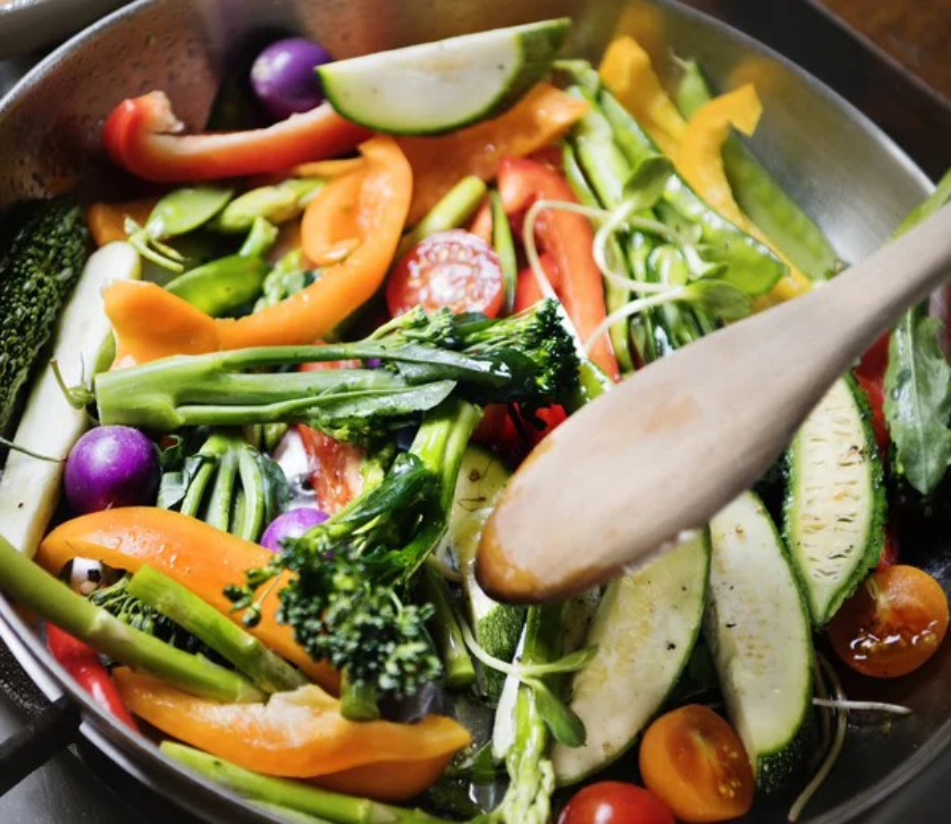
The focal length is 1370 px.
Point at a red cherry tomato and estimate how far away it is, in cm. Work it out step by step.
Position in the image: (447, 276)
Endpoints: (387, 282), (501, 270)
Span in the image = sqrt((501 - 387)^2 + (282 - 270)^2) = 115 px
Physical span ≈ 3.2 cm
Distance from the camera = focal length * physical span / span in the image = 1370 * 3.2 / 115 = 38.1 cm
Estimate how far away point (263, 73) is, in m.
0.402
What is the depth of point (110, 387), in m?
0.342
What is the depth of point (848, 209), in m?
0.423
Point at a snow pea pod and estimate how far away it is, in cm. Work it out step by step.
Position in the image: (763, 190)
Endpoints: (682, 64), (826, 278)
Span in the image = sqrt((826 - 682)^2 + (278 - 64)^2) = 258 px
Physical span ≈ 7.8 cm
Distance from the camera = focal length * physical span / span in the image = 1370 * 7.8 / 258 = 41.4 cm
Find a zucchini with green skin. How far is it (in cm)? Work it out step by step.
Position in the image: (758, 639)
Endpoints: (739, 499), (780, 785)
Span in the image = sqrt((780 - 739)^2 + (785 - 499)^2) = 289 px
Physical span ≈ 7.1 cm
Distance from the camera = focal length * physical span / span in the image = 1370 * 7.1 / 289 = 33.7 cm
